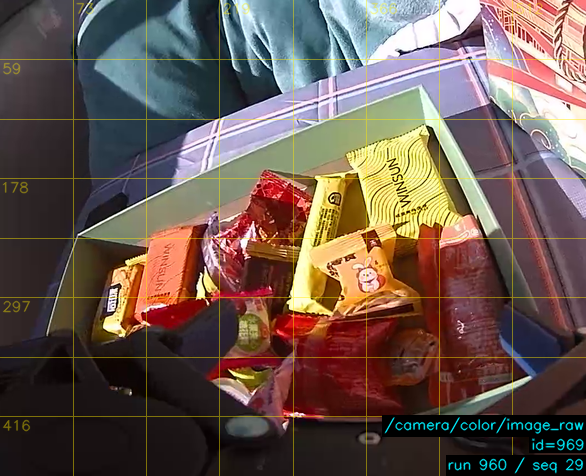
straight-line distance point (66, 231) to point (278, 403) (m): 1.168
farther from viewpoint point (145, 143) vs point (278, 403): point (145, 143)
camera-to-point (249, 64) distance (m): 0.600
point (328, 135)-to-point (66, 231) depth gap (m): 0.807
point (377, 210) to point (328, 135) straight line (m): 0.086
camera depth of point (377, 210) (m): 0.285
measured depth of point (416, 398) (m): 0.210
